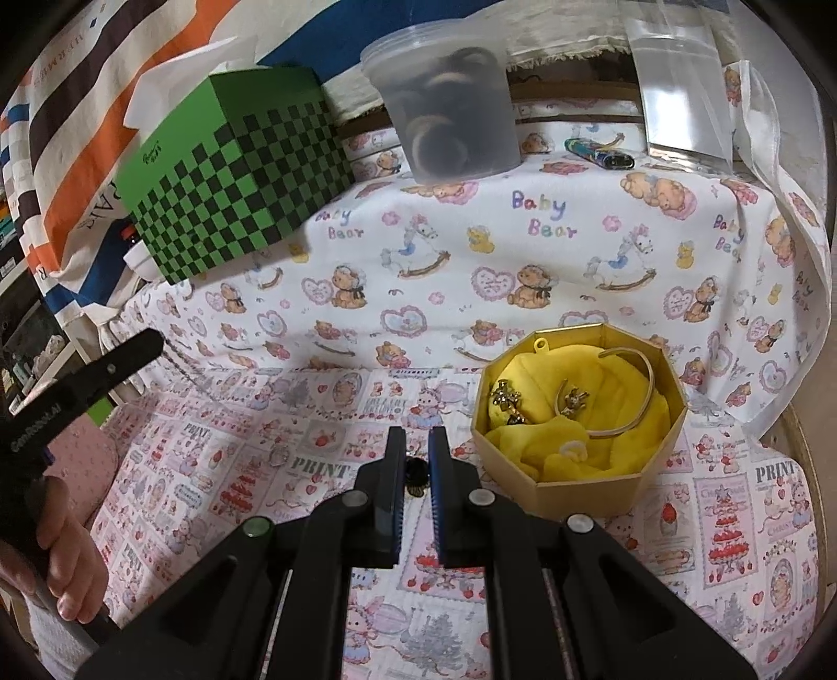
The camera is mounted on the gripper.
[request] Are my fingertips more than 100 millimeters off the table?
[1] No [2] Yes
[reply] [1] No
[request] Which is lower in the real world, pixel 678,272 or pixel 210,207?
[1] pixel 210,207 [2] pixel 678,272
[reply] [2] pixel 678,272
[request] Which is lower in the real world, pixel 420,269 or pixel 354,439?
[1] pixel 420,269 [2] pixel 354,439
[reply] [2] pixel 354,439
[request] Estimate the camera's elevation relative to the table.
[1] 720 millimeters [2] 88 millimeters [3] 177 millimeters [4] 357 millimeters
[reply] [3] 177 millimeters
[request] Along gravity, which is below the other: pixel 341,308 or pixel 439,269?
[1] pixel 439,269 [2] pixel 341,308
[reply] [2] pixel 341,308
